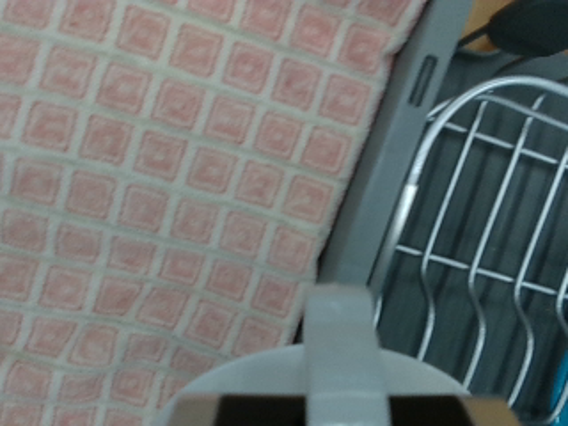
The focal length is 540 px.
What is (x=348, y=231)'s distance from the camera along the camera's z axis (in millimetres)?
230

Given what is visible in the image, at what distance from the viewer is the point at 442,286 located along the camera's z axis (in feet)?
1.105

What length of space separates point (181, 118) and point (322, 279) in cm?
9.3

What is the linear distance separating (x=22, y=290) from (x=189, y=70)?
0.117 m

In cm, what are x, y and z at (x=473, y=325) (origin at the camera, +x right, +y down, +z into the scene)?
(11.3, 7.2, 34.4)

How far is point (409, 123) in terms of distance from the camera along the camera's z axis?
22.6cm

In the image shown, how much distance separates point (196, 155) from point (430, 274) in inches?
6.83

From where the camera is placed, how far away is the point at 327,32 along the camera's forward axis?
0.230m

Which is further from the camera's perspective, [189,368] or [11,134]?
[189,368]

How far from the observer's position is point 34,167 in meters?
0.224

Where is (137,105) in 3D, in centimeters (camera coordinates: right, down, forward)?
(-6.4, -4.4, 22.5)

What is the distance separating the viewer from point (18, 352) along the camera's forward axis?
235mm

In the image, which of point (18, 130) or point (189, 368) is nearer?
point (18, 130)

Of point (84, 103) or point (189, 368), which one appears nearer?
point (84, 103)

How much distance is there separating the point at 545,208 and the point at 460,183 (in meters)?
0.050

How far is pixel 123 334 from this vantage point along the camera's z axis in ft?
0.771

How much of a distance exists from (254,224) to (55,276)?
0.088m

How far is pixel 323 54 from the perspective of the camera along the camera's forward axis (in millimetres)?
231

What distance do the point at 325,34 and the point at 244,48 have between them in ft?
0.115

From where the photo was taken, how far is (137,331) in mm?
236

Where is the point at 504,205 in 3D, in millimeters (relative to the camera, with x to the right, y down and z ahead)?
(131, -4, 338)
